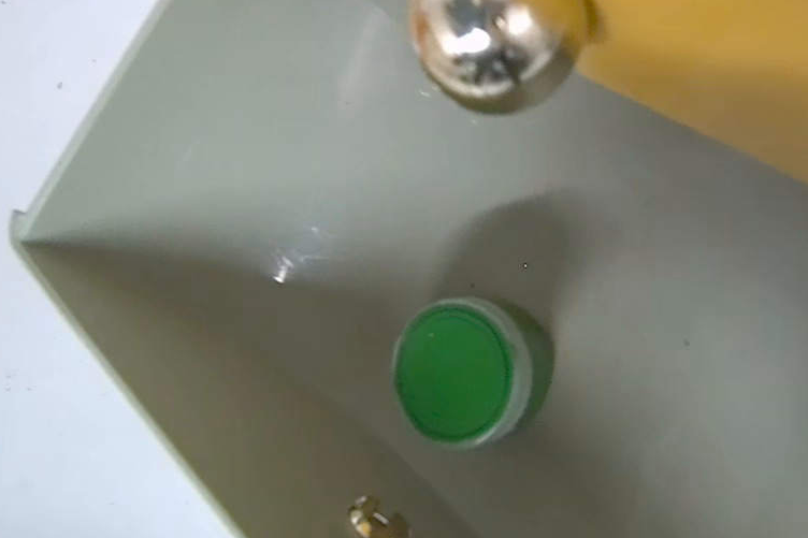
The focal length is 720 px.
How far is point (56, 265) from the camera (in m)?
0.18
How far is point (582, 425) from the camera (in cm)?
21.3
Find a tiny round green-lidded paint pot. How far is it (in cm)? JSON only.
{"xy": [463, 372], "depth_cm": 17.6}
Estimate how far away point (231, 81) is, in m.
0.20
